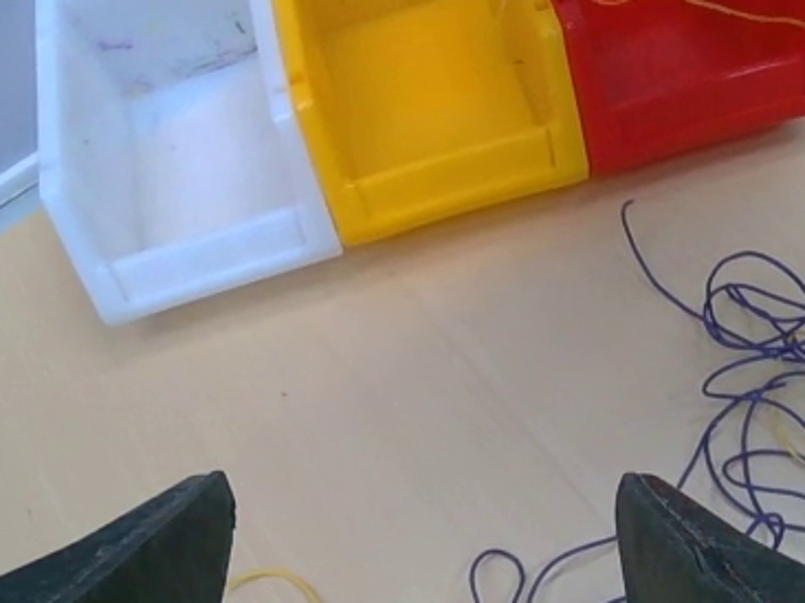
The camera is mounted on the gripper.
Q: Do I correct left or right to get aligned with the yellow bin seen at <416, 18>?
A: left
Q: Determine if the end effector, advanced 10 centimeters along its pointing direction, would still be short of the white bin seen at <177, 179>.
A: Yes
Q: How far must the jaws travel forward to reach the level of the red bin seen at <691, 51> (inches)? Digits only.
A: 13.4
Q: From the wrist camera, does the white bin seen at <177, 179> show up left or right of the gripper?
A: left
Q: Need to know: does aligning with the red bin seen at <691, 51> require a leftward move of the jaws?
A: No
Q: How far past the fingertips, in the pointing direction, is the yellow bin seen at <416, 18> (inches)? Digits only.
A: 15.6
